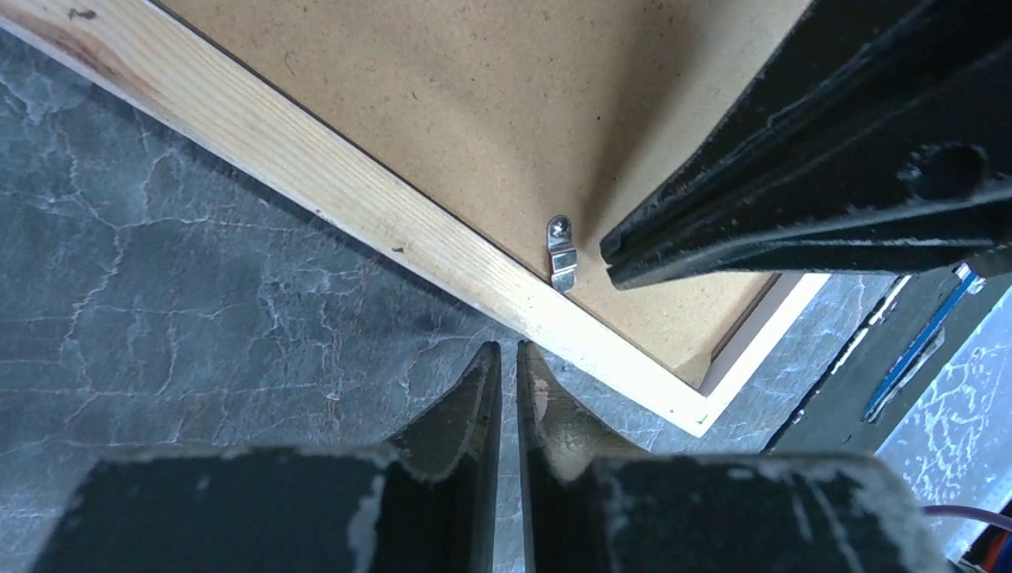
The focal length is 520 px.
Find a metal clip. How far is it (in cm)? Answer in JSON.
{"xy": [560, 227], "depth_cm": 14.3}
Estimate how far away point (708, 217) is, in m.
0.108
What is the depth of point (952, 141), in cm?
7.1
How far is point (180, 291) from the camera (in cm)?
11.7
